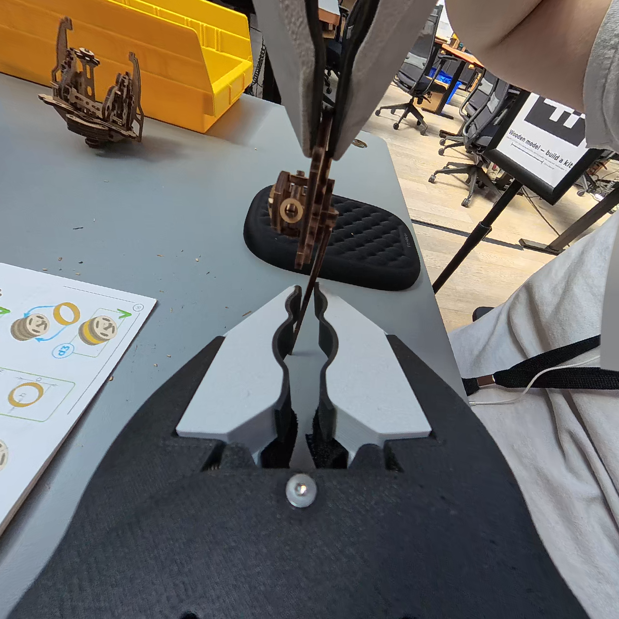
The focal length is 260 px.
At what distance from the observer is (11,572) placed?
10.1 cm

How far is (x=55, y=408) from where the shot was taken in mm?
134

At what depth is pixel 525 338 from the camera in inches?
9.74

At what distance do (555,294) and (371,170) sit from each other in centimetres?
30.6

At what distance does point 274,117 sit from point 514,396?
1.750ft

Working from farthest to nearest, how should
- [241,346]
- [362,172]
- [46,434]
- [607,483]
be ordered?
[362,172] > [607,483] > [46,434] > [241,346]

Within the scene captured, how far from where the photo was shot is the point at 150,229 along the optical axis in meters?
0.228

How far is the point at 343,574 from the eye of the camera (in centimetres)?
4.1

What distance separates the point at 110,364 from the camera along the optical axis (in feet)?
0.506

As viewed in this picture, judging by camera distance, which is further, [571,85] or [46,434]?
[571,85]

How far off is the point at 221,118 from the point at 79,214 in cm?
29.0

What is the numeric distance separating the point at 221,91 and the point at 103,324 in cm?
33.5

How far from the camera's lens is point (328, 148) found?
8.9 centimetres

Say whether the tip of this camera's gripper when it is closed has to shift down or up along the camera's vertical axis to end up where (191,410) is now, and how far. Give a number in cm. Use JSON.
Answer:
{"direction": "down", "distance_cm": 4.1}

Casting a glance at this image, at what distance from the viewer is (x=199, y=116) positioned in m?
0.339

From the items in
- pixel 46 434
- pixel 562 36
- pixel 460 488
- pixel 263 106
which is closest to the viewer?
pixel 460 488

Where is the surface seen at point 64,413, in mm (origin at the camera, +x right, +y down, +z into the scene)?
(-126, 53, 134)

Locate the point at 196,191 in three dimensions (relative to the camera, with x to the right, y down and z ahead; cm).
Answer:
(-12.0, -12.6, 27.7)

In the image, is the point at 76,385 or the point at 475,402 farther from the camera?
the point at 475,402

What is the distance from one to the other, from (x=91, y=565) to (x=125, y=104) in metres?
0.371

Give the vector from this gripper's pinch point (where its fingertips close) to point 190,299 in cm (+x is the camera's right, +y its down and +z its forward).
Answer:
(-8.9, 0.7, 4.3)

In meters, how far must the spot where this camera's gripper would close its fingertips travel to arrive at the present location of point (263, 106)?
0.493

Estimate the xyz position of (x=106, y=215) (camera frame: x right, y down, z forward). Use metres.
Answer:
(-0.176, -0.082, 0.226)

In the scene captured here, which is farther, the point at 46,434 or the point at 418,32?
the point at 46,434

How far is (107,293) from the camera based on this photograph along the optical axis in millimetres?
181

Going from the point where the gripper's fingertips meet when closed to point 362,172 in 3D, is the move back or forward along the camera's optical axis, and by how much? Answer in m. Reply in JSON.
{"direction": "forward", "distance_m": 0.256}

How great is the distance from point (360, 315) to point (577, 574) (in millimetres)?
246
